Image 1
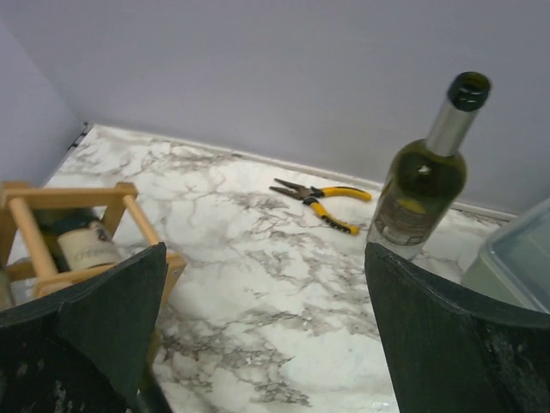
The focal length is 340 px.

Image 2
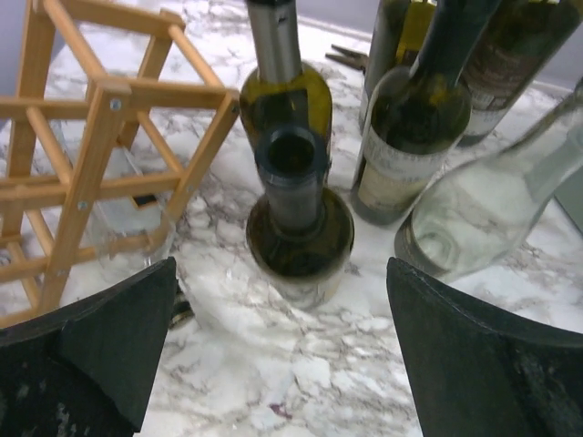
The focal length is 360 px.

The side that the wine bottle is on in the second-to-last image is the right.
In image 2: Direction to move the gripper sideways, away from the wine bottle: left.
